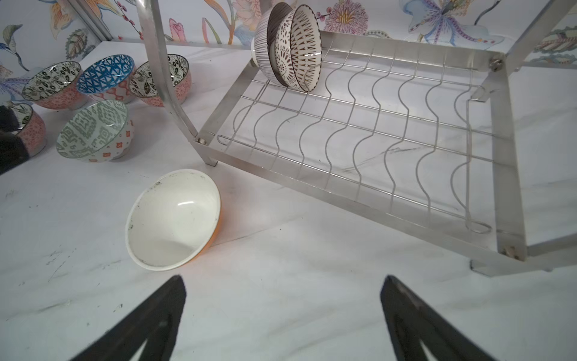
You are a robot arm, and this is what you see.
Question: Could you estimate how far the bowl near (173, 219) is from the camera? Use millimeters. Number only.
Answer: 303

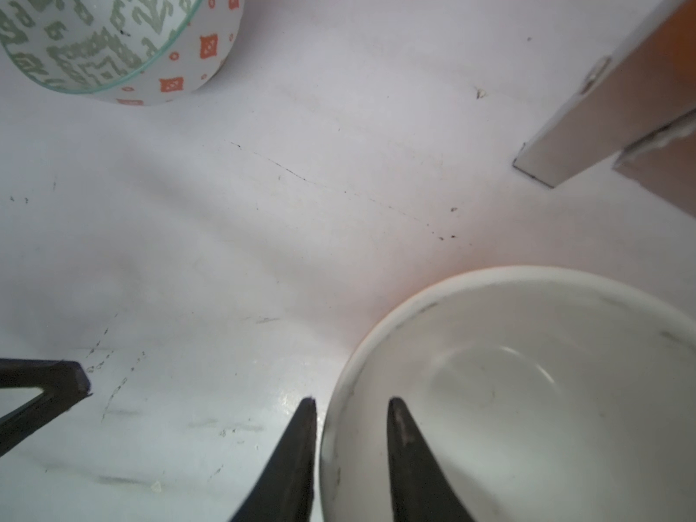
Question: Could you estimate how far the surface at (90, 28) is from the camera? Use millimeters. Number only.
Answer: 152

